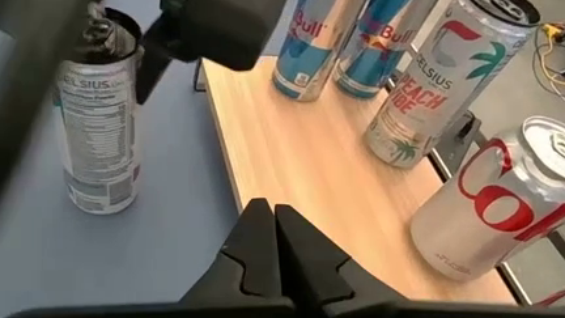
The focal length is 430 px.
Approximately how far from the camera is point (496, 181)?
0.898 ft

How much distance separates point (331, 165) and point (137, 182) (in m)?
0.168

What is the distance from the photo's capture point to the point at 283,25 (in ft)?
1.922

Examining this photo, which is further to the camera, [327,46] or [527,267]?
[527,267]

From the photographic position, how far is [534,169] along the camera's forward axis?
0.261 m

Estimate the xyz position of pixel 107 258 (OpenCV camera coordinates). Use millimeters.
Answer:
(-134, 76, 313)

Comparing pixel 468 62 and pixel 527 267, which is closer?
pixel 468 62

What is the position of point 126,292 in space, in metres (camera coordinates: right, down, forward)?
(-0.115, 0.098, 0.302)

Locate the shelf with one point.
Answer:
[336,176]

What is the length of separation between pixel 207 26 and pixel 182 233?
0.674 ft

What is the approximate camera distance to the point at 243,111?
15.45 inches

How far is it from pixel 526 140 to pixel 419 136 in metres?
0.104

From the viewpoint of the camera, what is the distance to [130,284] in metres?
0.307

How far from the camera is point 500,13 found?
11.64 inches

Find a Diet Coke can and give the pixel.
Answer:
(504,202)

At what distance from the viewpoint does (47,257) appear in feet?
0.981

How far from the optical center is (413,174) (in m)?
0.402

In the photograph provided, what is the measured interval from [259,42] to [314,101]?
24.0cm
